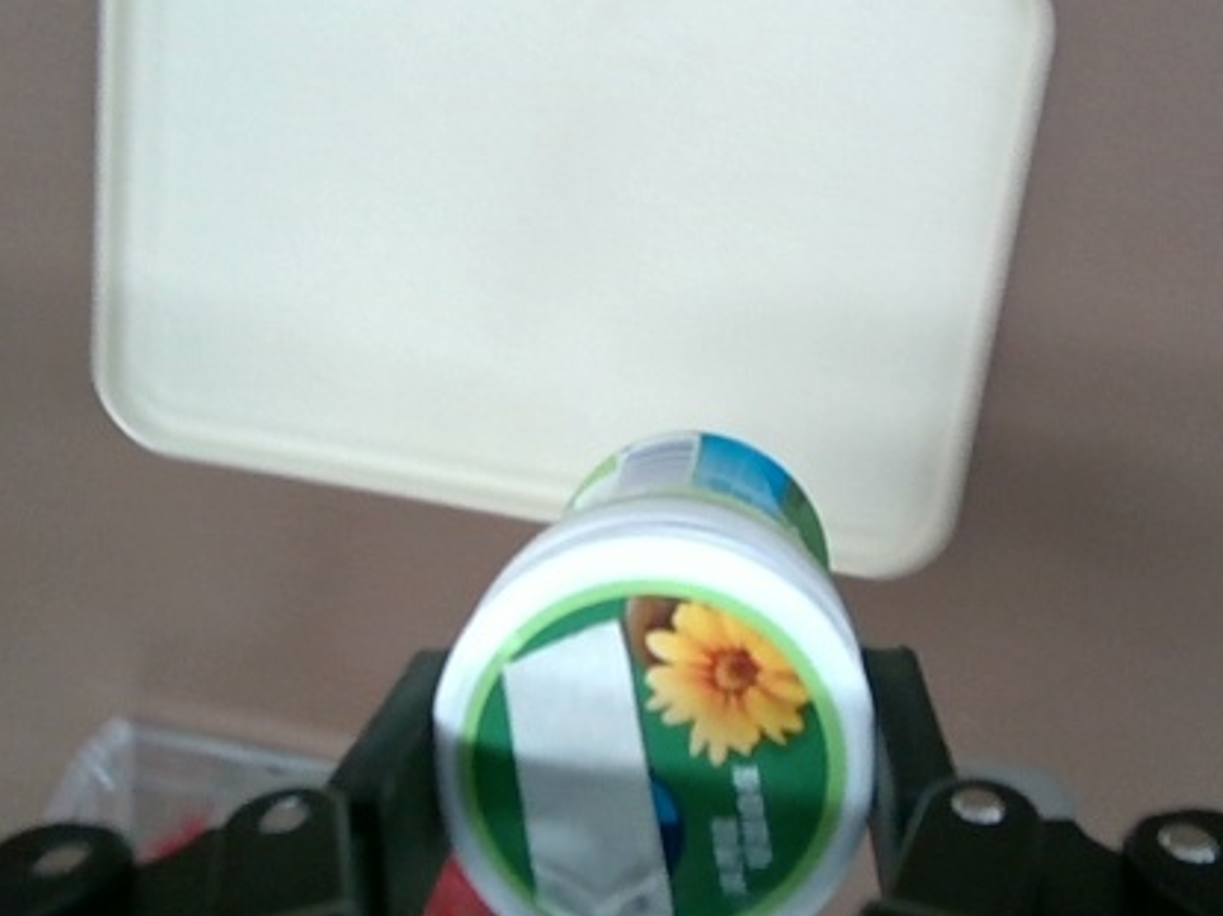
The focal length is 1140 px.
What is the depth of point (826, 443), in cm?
49.3
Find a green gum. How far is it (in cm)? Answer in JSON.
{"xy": [658, 728], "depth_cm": 13.3}
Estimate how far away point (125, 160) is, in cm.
49.1
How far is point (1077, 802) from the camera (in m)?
0.526
